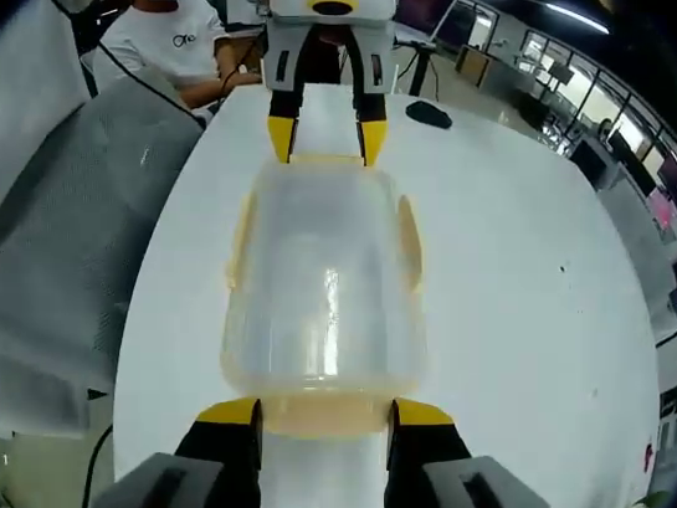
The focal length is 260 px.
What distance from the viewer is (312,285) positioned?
0.670 ft

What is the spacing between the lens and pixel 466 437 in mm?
177

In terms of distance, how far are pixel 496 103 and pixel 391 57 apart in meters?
4.547

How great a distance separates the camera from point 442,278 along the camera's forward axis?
0.269 m

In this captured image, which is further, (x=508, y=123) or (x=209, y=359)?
(x=508, y=123)

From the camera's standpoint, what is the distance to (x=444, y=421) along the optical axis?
7.7cm

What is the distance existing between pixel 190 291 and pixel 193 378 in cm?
8.6

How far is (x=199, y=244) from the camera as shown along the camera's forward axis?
10.07 inches

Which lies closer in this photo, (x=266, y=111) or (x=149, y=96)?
(x=149, y=96)

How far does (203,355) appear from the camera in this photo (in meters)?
0.194

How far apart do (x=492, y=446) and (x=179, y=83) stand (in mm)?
1069

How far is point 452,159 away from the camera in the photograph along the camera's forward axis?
41.2 centimetres

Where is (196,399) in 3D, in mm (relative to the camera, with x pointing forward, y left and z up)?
(172, 118, -121)

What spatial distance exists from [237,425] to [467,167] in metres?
0.480

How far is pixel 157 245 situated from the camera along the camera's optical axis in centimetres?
24.8

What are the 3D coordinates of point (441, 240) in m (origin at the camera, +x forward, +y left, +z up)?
(0.300, -0.125, 0.018)

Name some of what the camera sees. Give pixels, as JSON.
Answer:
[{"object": "white shirt", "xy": [177, 49]}, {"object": "chair", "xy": [57, 241]}]

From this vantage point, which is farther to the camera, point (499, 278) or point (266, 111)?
point (266, 111)
